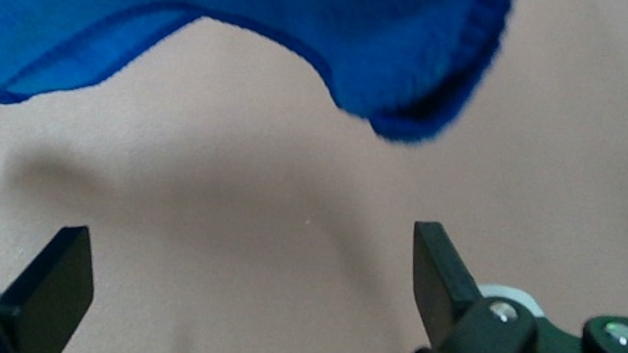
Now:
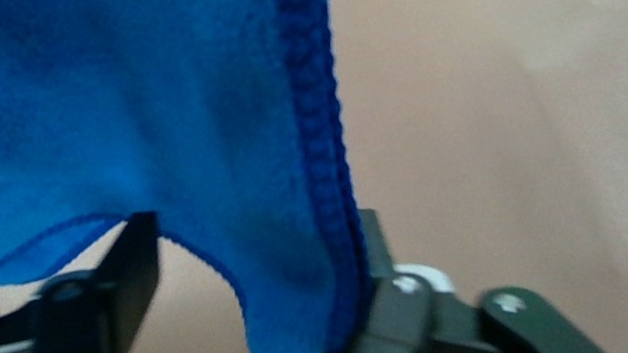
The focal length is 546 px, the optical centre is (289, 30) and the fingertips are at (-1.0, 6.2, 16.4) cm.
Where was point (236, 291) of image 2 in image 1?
[315, 65]
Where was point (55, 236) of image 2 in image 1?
[109, 35]
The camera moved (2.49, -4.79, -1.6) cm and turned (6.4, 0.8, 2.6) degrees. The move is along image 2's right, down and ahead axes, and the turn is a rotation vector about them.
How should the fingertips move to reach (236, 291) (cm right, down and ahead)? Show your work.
Match in image 1: (315, 65)
Lens distortion: small
With the camera's turn undone = (315, 65) rotated by (-6.4, -0.8, -2.6) degrees = (311, 126)
Parallax in y = 126 - 291 = -165 px
Pixels from centre = 126 - 30 = 96 px
Depth = (focal length * move down - pixels from centre * move ahead) / parallax = (546 * (-4.79) - 96 * (-1.6)) / (-165) = (-2615.34 - (-153.6)) / (-165) = -2461.74 / (-165) = 14.9 cm
Right of the camera = (x - centre x) * depth / focal length = (236 - 289) * 14.9 / 546 = -1.4 cm
Down from the camera = (y - centre y) * depth / focal length = (291 - 30) * 14.9 / 546 = 7.1 cm
From the fingertips = (right, down, depth) - fingertips = (-1.4, 7.1, 14.9) - (-1.0, 6.2, 16.4) = (-0.4, 0.9, -1.5) cm
Between the fingers? yes
